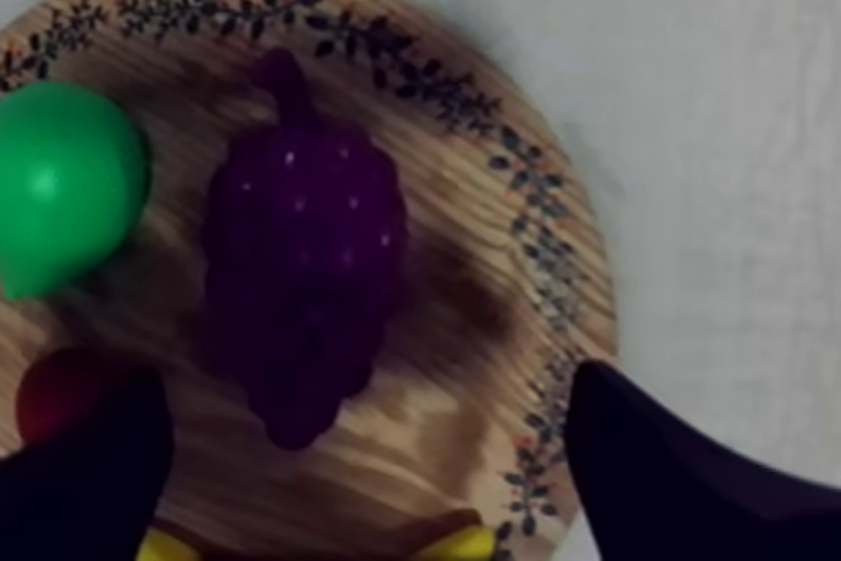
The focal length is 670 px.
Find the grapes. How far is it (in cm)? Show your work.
Location: (303, 269)
Endpoints: (206, 219), (398, 295)
Size in pixels = sqrt((398 - 206)^2 + (295 - 219)^2) = 206 px
Actual size: about 6.3 cm
Depth = focal length * actual size / size in pixels = 670 * 6.3 / 206 = 20.5 cm
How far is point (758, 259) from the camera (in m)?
0.251
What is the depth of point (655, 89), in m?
0.245
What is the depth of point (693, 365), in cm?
25.1
